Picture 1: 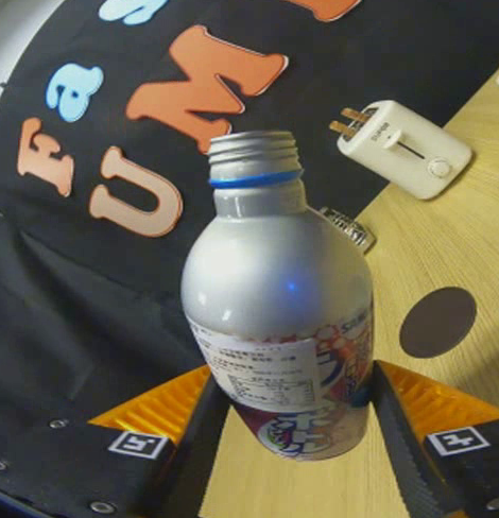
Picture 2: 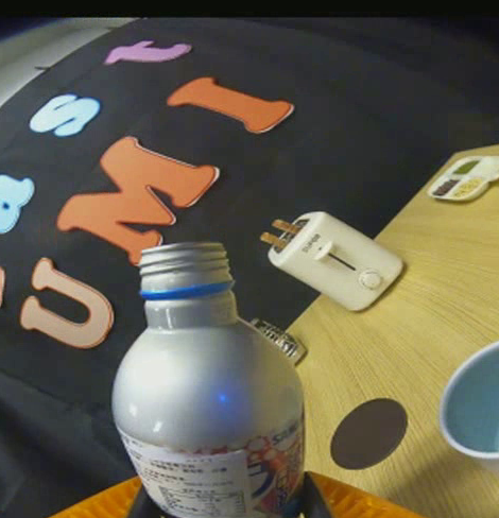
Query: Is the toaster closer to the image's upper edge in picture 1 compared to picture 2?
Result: Yes.
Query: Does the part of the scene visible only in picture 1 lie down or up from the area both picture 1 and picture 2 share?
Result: Down.
